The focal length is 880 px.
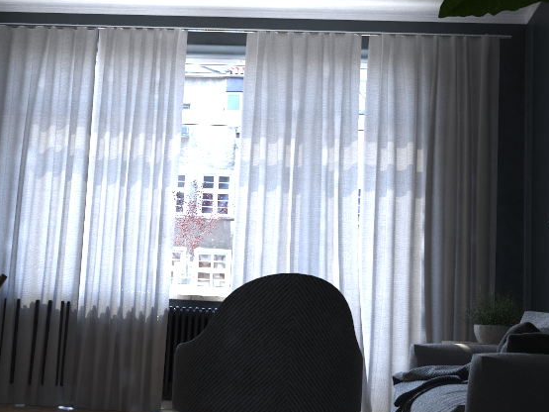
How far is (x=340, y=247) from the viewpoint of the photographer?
612 centimetres

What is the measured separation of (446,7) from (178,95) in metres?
5.50

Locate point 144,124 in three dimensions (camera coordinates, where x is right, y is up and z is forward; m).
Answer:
(-0.95, 0.60, 6.39)

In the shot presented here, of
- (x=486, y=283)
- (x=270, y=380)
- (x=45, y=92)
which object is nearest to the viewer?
(x=270, y=380)

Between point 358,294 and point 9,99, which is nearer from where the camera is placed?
point 358,294

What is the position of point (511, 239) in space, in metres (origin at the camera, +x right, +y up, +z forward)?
(1.69, -0.24, 6.29)

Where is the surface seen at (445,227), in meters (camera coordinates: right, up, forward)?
(1.19, -0.15, 6.15)

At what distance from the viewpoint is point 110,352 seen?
20.1 ft

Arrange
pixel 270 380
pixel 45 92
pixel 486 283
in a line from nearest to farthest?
pixel 270 380
pixel 486 283
pixel 45 92

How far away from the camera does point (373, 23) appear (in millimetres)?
6576

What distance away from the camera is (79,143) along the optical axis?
253 inches

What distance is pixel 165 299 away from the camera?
20.4 ft

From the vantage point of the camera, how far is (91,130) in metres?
6.41

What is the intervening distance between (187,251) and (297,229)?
865mm

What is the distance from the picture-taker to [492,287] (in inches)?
240

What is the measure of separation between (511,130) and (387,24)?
121cm

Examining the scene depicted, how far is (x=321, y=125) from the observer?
247 inches

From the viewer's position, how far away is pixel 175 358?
292 centimetres

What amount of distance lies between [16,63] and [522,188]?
3832 millimetres

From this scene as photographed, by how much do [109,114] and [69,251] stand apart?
1038 millimetres

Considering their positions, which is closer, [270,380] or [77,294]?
[270,380]

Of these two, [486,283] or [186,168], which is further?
[186,168]

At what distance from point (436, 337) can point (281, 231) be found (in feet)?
4.24
